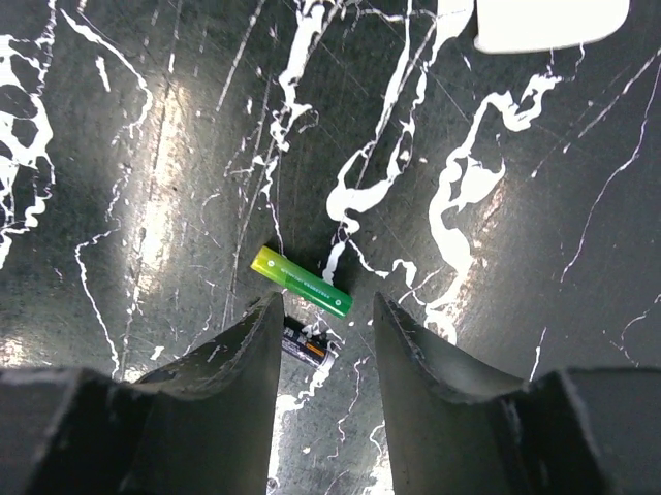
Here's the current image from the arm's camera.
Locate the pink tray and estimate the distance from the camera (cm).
No pink tray in view, so I can't say.
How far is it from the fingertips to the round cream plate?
I don't see the round cream plate anywhere in the frame.
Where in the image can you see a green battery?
302,282
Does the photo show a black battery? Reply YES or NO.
YES.
